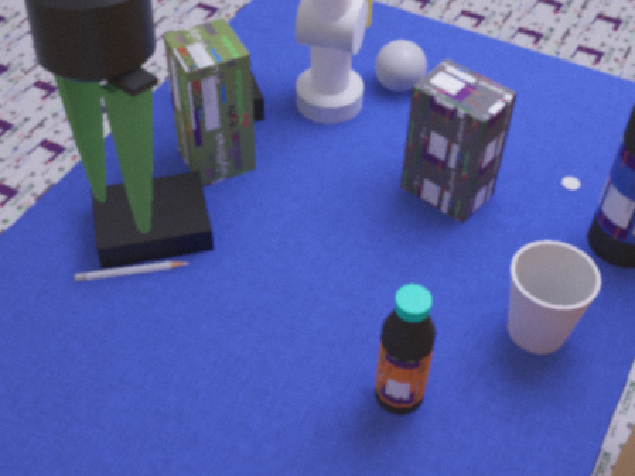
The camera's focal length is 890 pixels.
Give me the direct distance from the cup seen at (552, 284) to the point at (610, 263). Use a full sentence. The distance of the cup seen at (552, 284) from the point at (610, 263) is about 10.9 cm.
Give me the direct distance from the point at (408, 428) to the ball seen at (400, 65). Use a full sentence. The distance of the point at (408, 428) from the ball seen at (400, 65) is about 48.7 cm.
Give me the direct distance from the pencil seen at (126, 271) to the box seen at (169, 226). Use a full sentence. The distance of the pencil seen at (126, 271) from the box seen at (169, 226) is about 6.7 cm.
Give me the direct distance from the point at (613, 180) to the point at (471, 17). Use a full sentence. The distance of the point at (613, 180) from the point at (471, 17) is about 193.9 cm.
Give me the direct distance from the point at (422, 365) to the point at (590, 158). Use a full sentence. The distance of the point at (422, 365) from the point at (590, 158) is about 43.6 cm.
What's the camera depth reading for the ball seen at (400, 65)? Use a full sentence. Seen from the camera, the ball seen at (400, 65) lies at a depth of 112.5 cm.
